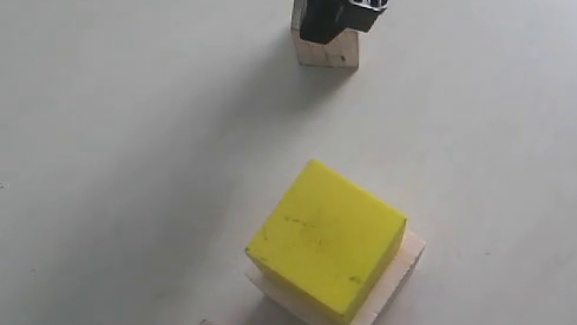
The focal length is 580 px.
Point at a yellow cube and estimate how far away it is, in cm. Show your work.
Location: (328, 241)
Edge pixels: (295, 290), (361, 189)
Size in the image = sqrt((361 - 295)^2 + (290 - 189)^2) = 121 px
True size ≈ 6.0 cm
Distance = focal length * true size / size in the image = 580 * 6.0 / 121 = 28.8 cm
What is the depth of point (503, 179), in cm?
44.7
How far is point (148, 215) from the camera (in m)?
0.43
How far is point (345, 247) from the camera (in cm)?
28.6
